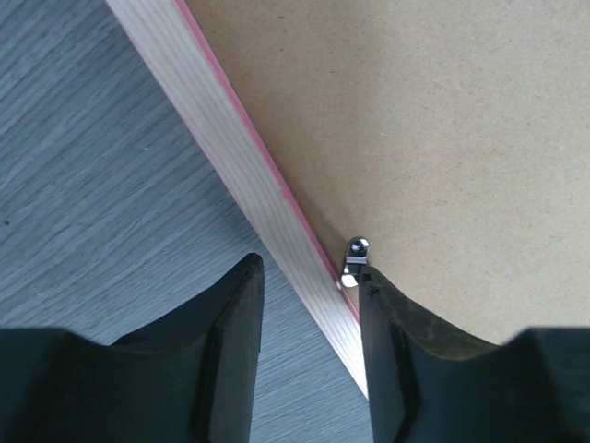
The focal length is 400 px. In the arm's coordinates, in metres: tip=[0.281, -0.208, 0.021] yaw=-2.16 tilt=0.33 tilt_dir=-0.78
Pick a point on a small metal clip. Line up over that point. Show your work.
Small metal clip: at (357, 259)
Where the gripper would land: (312, 271)
Gap right in the picture ≈ 0.016 m
Gap up in the picture ≈ 0.006 m
Picture right, in the arm's axes = (cos(yaw), sin(yaw)) = (cos(-2.16), sin(-2.16)) = (-0.556, -0.831)
Picture up, in the arm's axes = (-sin(yaw), cos(yaw)) = (0.831, -0.556)
Move = gap right × picture right + gap up × picture up = 0.016 × (-0.556, -0.831) + 0.006 × (0.831, -0.556) = (-0.004, -0.017) m
New position = tip + move = (0.281, -0.208) + (-0.004, -0.017) = (0.277, -0.225) m
Distance to move = √((-0.004)² + (-0.017)²) = 0.017 m
Lined up to begin with (within 0.02 m)? 0.017 < 0.02, so yes
